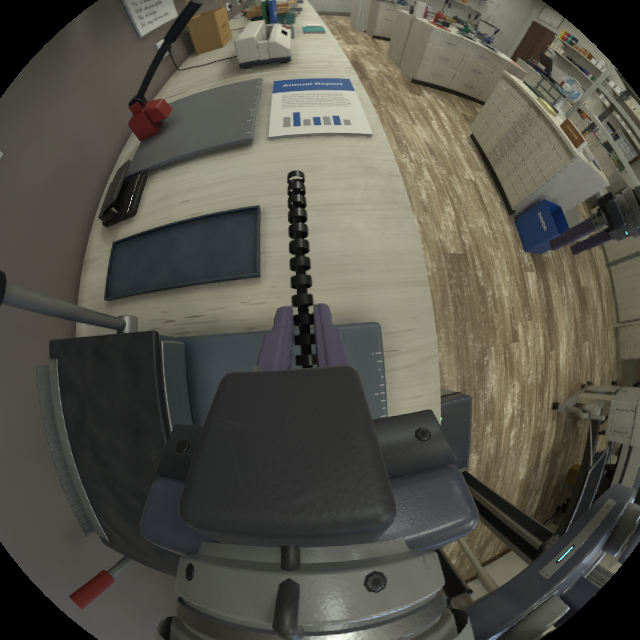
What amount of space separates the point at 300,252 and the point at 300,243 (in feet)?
0.047

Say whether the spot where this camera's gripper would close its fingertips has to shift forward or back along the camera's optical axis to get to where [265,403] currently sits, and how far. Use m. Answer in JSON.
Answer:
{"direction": "back", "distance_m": 0.127}

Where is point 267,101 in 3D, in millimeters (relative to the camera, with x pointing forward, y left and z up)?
(387, 128, 535)

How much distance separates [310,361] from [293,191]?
146 millimetres

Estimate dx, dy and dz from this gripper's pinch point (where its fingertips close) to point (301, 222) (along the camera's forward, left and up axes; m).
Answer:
(0.014, 0.003, 0.077)

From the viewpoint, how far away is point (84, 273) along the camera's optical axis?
323mm

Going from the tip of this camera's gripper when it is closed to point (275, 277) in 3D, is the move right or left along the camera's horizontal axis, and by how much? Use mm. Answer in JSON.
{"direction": "left", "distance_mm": 52}

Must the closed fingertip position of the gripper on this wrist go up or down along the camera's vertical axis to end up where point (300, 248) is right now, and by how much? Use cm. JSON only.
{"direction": "up", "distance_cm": 5.3}

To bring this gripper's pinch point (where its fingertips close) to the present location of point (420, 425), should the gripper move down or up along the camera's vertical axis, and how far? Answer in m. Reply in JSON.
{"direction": "down", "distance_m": 0.033}

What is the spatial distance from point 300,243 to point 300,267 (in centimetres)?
2.0

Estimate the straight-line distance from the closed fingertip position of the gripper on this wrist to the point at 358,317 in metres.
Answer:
0.169

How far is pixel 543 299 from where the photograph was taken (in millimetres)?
1251

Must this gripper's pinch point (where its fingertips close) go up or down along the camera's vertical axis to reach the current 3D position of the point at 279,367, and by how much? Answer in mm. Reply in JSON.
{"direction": "down", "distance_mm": 25}

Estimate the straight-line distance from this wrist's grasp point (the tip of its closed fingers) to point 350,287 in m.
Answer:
0.175

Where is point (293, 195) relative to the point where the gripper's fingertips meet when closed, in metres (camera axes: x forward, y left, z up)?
(0.002, 0.009, 0.097)

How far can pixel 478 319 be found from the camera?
3.976 feet

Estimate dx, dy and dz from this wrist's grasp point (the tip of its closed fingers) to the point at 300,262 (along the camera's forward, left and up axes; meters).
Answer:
(-0.005, 0.002, 0.038)

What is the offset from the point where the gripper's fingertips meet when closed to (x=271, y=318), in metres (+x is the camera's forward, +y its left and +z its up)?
(0.152, 0.055, -0.001)

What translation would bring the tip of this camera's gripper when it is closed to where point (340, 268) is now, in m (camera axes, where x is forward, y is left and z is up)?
(0.164, -0.041, 0.071)

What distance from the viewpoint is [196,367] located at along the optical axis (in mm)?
270
